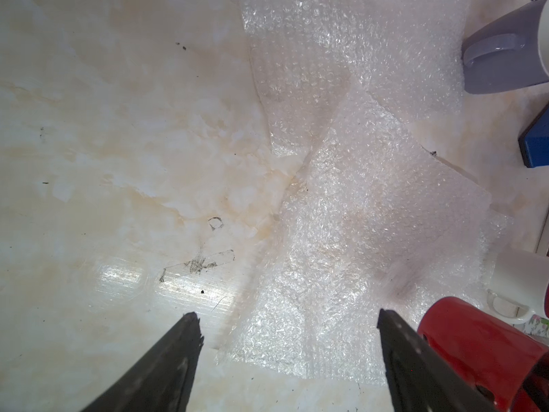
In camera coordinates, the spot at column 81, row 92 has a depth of 0.18 m.
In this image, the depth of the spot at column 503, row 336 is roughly 0.20 m.
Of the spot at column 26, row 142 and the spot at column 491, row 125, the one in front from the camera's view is the spot at column 26, row 142.
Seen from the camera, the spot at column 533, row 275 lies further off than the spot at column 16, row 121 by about 0.15 m.
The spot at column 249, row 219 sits 0.24 m from the camera.
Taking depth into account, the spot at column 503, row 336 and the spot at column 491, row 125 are 0.29 m apart.
